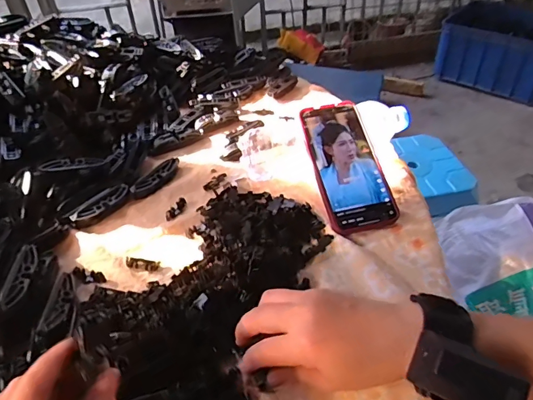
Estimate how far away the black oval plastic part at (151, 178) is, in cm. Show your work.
Edge pixels: (131, 196), (178, 162)
Real size: about 7.2 cm
Apparent size = sqrt((178 - 131)^2 + (196 - 162)^2) = 58 px
Focal length: about 430 px
Depth = focal length * real size / apparent size = 430 * 7.2 / 58 = 53.4 cm
